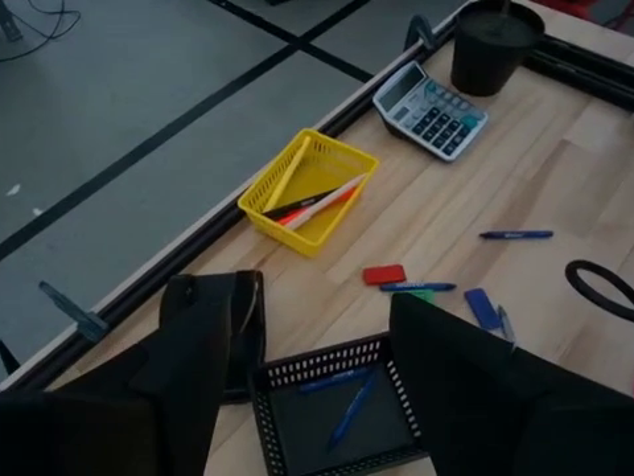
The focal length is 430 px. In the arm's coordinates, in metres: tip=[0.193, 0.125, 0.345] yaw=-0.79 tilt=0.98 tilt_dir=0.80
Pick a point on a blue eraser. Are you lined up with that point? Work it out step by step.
Blue eraser: at (477, 298)
Spot straight below the gripper: below the picture
Offset right in the picture ≈ 0.204 m
Offset up in the picture ≈ 0.185 m
Picture right, in the arm's axes = (cos(yaw), sin(yaw)) = (cos(-0.79), sin(-0.79)) = (0.704, -0.710)
Picture up, in the arm's axes = (-sin(yaw), cos(yaw)) = (0.710, 0.704)
Move = offset right × picture right + offset up × picture up = 0.204 × (0.704, -0.710) + 0.185 × (0.710, 0.704) = (0.275, -0.015) m
Goal = tip + move = (0.193, 0.125) + (0.275, -0.015) = (0.468, 0.110) m
Length of the move = √(0.275² + (-0.015)²) = 0.275 m
Lined up (within 0.02 m)? 0.275 ≥ 0.02, so no
